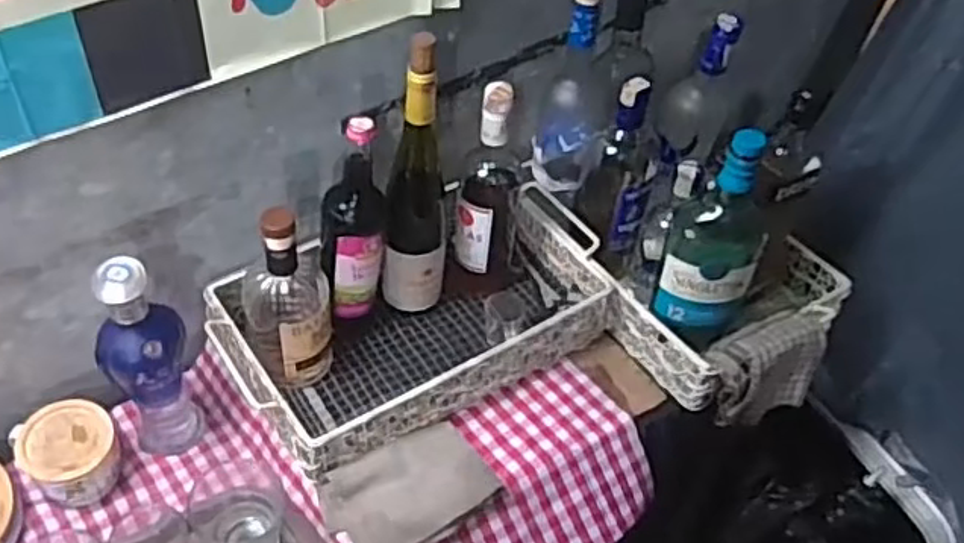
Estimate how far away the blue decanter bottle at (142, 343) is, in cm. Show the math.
Edge pixels: (98, 267), (197, 443)
Real size ≈ 20.7 cm
Size in the image = √((197 - 98)² + (443 - 267)²) = 202 px
Focal length ≈ 870 px
Distance = focal length × real size / size in the image = 870 × 20.7 / 202 = 89.2 cm
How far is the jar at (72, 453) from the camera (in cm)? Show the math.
Edge pixels: (11, 451), (121, 451)
Real size ≈ 11.6 cm
Size in the image = 121 - 11 = 110 px
Distance = focal length × real size / size in the image = 870 × 11.6 / 110 = 91.7 cm
